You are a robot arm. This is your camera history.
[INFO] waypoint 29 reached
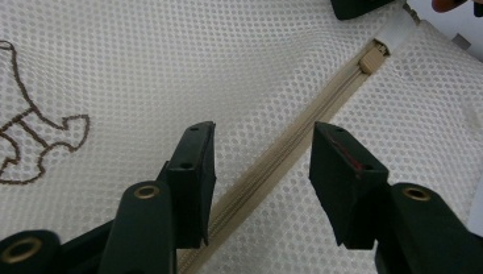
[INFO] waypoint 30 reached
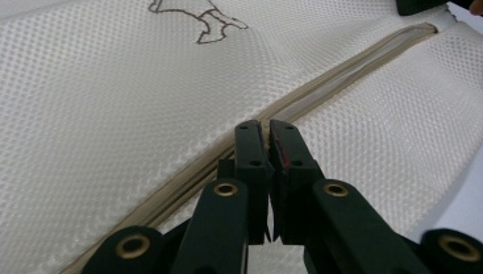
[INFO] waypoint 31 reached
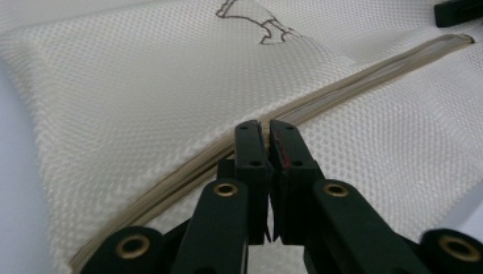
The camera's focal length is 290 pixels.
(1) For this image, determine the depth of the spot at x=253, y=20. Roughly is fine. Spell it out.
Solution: twenty-six centimetres
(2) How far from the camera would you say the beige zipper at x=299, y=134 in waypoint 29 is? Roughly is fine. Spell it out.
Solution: sixteen centimetres
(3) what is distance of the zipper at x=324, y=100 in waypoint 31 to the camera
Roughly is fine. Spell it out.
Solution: eighteen centimetres
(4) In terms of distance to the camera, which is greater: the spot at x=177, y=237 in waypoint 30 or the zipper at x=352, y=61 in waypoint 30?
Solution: the zipper at x=352, y=61 in waypoint 30
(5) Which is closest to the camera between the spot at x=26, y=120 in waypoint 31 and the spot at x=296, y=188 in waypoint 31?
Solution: the spot at x=296, y=188 in waypoint 31
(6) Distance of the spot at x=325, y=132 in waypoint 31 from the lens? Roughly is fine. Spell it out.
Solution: seventeen centimetres
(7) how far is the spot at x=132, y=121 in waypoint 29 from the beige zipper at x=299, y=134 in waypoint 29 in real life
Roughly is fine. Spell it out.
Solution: ten centimetres
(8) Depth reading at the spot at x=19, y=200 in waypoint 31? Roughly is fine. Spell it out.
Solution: sixteen centimetres
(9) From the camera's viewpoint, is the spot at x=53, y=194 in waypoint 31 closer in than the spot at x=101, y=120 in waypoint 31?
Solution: yep
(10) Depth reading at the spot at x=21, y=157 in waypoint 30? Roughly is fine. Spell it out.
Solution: seventeen centimetres
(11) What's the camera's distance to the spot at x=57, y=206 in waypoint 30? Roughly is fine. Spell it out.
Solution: fifteen centimetres
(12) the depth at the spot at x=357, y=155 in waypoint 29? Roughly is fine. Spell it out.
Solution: eight centimetres
